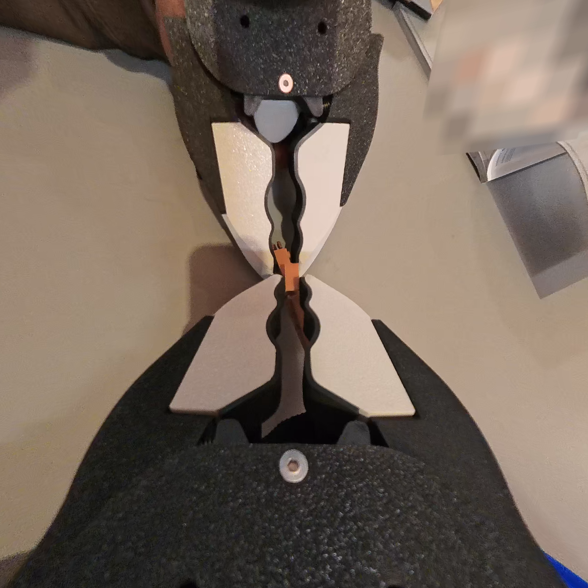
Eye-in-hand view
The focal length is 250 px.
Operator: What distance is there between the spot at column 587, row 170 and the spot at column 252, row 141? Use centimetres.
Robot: 22.7 cm
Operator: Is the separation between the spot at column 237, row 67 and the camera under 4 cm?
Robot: No
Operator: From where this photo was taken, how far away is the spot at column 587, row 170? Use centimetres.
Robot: 16.9 cm
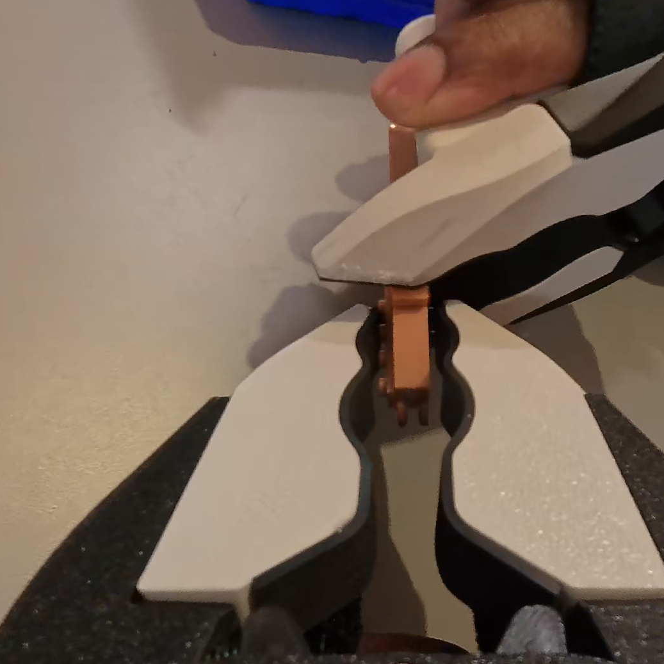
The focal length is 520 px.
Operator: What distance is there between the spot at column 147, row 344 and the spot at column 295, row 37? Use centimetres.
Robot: 17.6 cm
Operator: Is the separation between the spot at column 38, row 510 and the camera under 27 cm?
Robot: Yes
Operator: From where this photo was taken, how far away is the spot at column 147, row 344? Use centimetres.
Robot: 16.6 cm
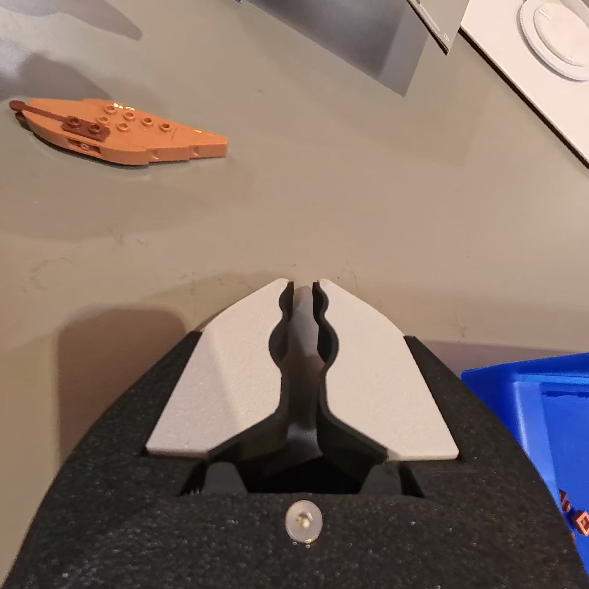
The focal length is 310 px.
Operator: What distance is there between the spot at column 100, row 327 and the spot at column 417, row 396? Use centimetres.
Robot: 12.4 cm
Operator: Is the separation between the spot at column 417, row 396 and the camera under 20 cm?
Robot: Yes
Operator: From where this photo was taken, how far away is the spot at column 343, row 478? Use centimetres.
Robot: 13.6 cm
